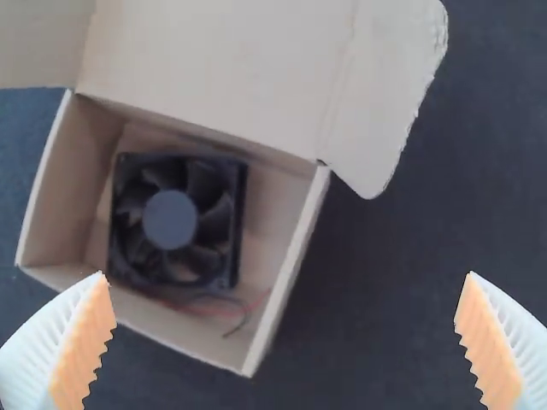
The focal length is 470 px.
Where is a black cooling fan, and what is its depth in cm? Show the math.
Pixel: (174, 223)
Edges: (173, 285), (181, 155)
Size in the image = √((181 - 173)² + (285 - 155)²) = 130 px
Real size ≈ 9.3 cm
Distance = focal length × real size / size in the image = 470 × 9.3 / 130 = 33.6 cm
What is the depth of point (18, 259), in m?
0.264
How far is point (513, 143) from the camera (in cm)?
32.4
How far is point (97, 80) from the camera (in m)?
0.260
